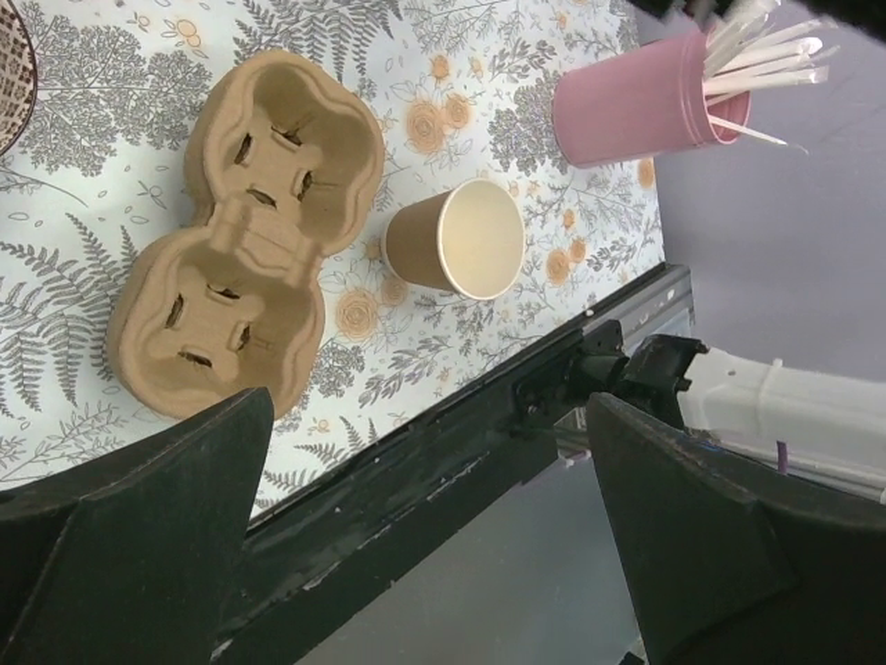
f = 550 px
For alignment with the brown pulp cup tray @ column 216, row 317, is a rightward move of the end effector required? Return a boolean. False
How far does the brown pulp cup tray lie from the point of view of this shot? I'd estimate 0.334 metres.
